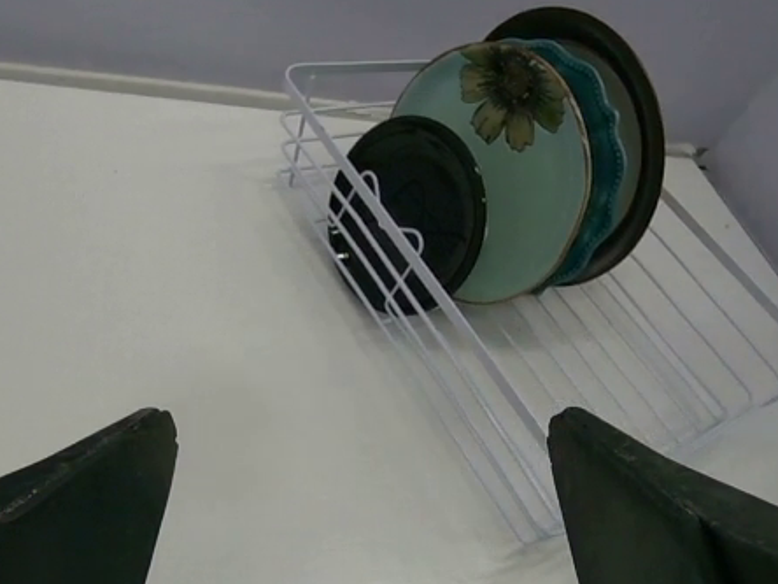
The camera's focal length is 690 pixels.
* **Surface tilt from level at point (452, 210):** 73 deg
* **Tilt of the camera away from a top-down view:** 46 deg
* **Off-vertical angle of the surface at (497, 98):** 3 deg
